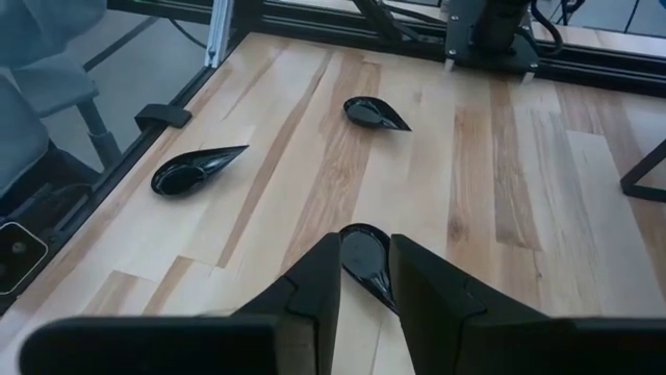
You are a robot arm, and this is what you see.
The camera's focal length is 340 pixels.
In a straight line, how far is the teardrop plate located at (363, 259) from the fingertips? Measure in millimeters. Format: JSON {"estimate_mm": 173}
